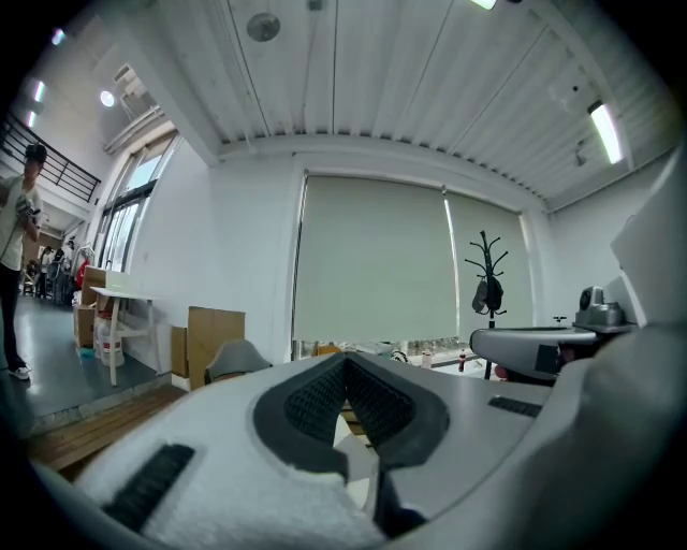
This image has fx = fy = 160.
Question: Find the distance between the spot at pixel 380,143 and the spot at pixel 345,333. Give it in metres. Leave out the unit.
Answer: 2.07

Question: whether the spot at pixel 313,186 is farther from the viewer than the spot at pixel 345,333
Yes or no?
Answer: yes

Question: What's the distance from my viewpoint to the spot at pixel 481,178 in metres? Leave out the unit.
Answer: 1.58

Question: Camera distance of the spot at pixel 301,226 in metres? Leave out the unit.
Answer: 1.60

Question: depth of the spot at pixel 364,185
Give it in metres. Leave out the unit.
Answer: 1.71

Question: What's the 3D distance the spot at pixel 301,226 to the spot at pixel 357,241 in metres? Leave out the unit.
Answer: 0.60

